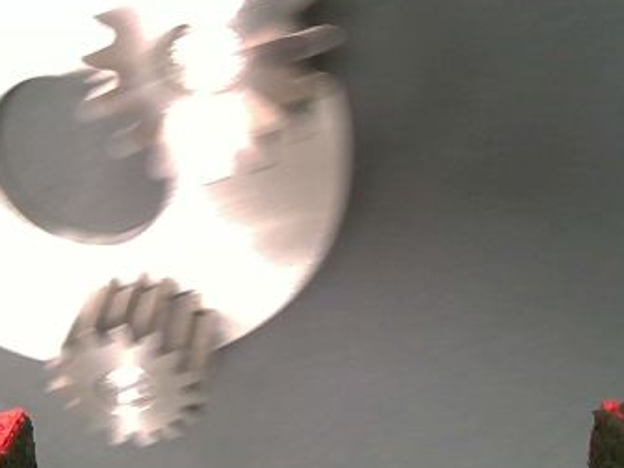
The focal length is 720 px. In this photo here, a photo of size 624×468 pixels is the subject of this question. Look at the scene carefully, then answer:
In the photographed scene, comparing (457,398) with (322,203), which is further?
(457,398)

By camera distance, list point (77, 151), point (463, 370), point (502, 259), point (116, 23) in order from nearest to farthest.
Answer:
point (116, 23)
point (77, 151)
point (502, 259)
point (463, 370)

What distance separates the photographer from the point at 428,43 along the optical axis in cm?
16.7

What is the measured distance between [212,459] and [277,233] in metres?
0.096

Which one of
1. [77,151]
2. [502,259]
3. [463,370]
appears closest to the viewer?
[77,151]

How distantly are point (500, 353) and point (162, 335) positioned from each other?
0.328 feet

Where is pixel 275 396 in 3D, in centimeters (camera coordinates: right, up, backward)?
(-1.2, -5.1, -22.4)

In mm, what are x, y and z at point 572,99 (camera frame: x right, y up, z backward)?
(62, 32, -175)

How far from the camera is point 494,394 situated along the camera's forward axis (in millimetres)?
224

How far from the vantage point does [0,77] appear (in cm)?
16.2

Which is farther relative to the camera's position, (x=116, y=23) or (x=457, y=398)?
(x=457, y=398)

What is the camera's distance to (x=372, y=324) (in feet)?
0.685

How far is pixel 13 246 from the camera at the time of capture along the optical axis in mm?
188

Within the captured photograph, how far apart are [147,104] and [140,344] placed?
0.060m

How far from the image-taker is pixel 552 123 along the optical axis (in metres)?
0.179

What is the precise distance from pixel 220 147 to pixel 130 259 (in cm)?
4.7

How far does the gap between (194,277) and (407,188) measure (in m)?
0.062

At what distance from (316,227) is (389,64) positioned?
0.151 ft

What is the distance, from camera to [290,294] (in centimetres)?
20.0

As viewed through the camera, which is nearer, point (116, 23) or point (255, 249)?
point (116, 23)

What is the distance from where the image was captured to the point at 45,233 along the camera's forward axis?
0.186 metres

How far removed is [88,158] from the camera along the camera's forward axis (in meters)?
0.175

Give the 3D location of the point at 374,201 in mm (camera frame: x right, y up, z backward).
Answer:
(16, 8, -188)
